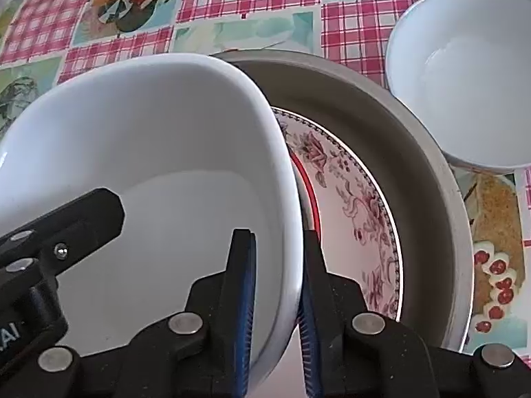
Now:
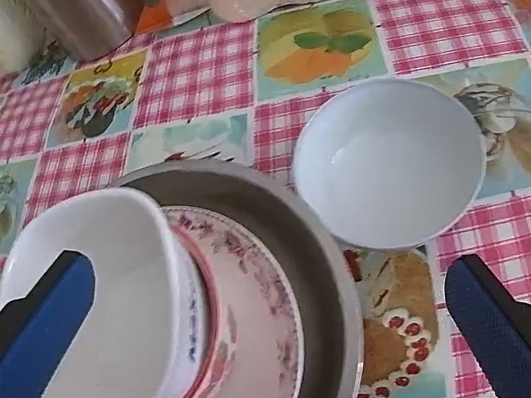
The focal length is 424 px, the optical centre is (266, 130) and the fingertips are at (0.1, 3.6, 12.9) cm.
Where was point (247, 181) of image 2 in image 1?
[331, 75]
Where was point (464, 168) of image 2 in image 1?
out of view
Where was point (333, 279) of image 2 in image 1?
[442, 197]
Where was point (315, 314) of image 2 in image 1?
[417, 239]
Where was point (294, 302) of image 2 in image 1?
[392, 224]
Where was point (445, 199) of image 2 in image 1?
out of view
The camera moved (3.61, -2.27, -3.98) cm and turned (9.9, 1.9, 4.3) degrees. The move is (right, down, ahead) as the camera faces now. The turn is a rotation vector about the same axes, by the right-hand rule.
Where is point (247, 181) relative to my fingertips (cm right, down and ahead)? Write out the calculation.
Same point in image 1: (331, 75)
Lens distortion: small
Without the rotation = (331, 75) rotated by (-9.9, -1.9, -4.3) degrees = (315, 144)
Shift in x = 315 - 247 = 68 px
Pixels from centre = 315 - 266 = 49 px
Depth = (focal length * move right - pixels from centre * move ahead) / shift = (424 * 3.61 - 49 * (-3.98)) / 68 = (1530.64 - (-195.02)) / 68 = 1725.66 / 68 = 25.4 cm
Right of the camera = (x - centre x) * depth / focal length = (247 - 266) * 25.4 / 424 = -1.1 cm
Down from the camera = (y - centre y) * depth / focal length = (181 - 130) * 25.4 / 424 = 3.1 cm
Offset = (right, down, depth) - fingertips = (-1.1, 3.1, 25.4) - (0.1, 3.6, 12.9) = (-1.2, -0.5, 12.5) cm
If I closed now, would that point be between the fingertips? no
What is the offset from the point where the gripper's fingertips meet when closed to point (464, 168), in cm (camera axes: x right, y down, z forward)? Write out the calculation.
Same point in image 1: out of view, so can't triangulate
Depth by eye: about 22.8 cm
Right of the camera: about 11.6 cm
Down from the camera: about 2.2 cm
Offset = (right, down, depth) - fingertips = (11.6, 2.2, 22.8) - (0.1, 3.6, 12.9) = (11.5, -1.4, 9.9) cm
If I closed now, would that point be between the fingertips? no
